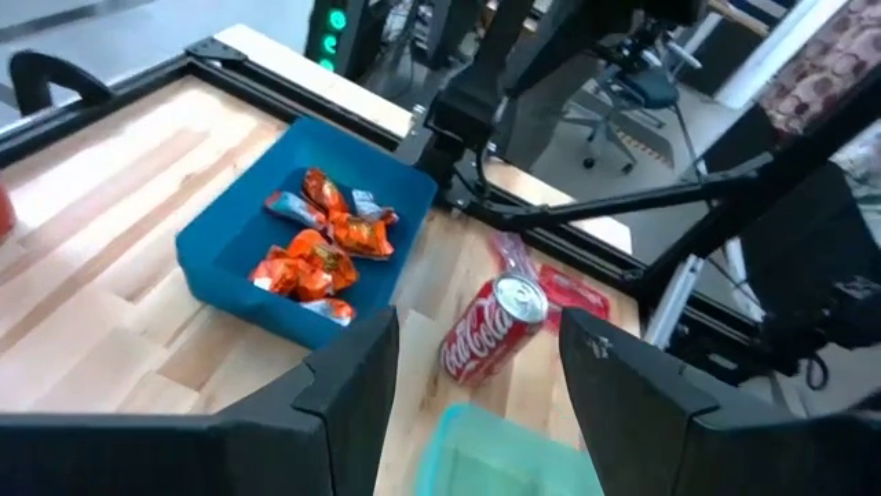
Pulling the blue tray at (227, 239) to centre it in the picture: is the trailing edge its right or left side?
left
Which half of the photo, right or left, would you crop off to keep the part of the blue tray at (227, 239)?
right
